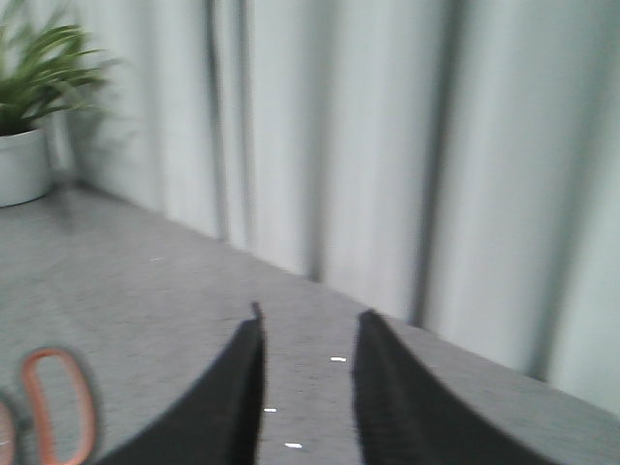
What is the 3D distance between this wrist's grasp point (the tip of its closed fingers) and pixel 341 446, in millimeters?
325

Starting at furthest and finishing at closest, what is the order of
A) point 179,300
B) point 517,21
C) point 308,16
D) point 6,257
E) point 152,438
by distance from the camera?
point 6,257, point 179,300, point 308,16, point 517,21, point 152,438

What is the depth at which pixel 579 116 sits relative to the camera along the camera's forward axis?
41.8 centimetres

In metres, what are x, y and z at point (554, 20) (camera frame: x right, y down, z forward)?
(0.196, -0.164, 0.390)

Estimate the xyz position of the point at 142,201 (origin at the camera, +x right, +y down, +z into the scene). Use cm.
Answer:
(-31.6, -4.0, 88.1)

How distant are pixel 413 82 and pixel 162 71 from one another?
41.8cm

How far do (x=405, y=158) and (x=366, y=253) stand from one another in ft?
0.465

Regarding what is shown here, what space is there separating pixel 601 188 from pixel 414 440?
431 millimetres

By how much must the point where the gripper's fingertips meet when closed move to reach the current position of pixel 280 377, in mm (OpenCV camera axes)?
(-34, 123, 358)

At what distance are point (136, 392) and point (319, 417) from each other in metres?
0.176

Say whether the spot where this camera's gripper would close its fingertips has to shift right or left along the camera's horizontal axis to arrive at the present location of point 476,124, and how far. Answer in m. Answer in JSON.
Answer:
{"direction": "right", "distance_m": 0.154}

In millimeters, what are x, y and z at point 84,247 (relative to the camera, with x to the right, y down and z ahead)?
(-351, 38, 733)

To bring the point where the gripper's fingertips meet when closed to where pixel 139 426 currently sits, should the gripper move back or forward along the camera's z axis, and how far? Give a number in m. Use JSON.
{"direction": "forward", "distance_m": 0.300}

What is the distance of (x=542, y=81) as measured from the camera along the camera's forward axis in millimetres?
410

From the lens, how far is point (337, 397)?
17.76 inches

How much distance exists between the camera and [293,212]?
654 millimetres

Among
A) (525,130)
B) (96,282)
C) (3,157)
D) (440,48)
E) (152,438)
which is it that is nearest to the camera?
(152,438)

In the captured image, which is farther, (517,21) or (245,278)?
(245,278)

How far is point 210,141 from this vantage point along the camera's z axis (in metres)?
0.709

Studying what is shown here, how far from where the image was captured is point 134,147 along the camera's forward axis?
2.748 feet

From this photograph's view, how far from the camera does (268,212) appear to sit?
0.687 m

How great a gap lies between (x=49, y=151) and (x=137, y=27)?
0.331 m

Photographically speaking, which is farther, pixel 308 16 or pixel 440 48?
pixel 308 16

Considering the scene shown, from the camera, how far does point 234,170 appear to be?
69.8 cm

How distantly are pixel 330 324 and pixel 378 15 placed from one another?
0.341 m

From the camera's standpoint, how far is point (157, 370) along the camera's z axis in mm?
483

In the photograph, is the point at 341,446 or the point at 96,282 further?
the point at 96,282
